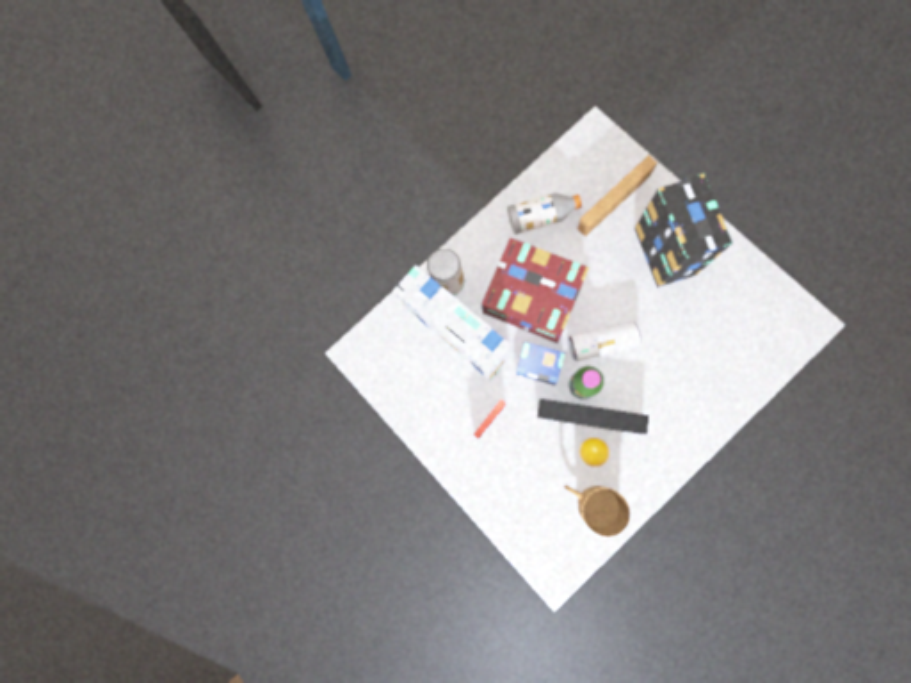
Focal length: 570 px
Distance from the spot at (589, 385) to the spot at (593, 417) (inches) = 3.3
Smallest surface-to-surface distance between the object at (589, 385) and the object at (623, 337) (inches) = 0.7
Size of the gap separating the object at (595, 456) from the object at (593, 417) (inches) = 0.8
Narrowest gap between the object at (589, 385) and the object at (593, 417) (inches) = 0.6
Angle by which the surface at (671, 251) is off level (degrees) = 90
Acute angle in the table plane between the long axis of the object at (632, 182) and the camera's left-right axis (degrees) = 43
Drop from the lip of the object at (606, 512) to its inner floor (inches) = 3.6
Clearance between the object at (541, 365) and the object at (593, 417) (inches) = 1.4
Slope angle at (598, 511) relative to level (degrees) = 0
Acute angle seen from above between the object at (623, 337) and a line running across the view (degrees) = 13
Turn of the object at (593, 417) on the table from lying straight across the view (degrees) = 9
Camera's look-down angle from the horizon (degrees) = 79
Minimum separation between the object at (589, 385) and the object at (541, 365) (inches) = 1.0
